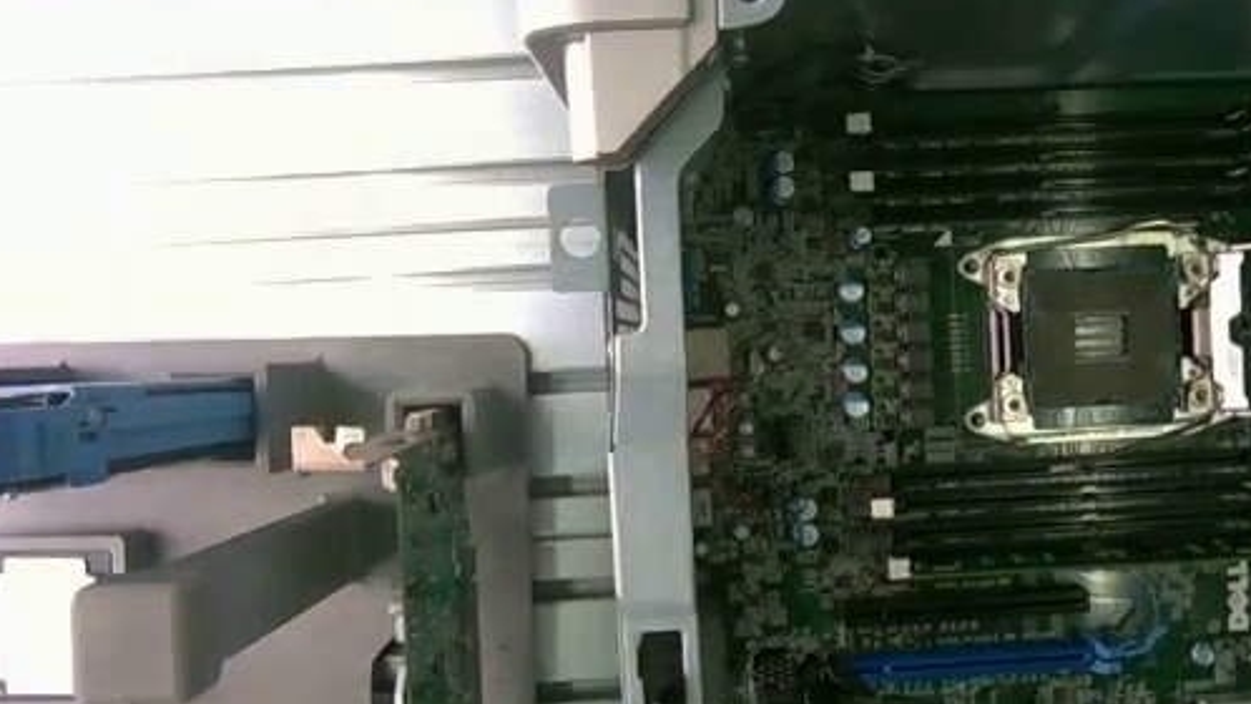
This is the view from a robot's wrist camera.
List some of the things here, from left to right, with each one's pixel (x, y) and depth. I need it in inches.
- gray plastic block: [290, 396], 13.5 in
- blue plastic part: [1083, 654], 14.1 in

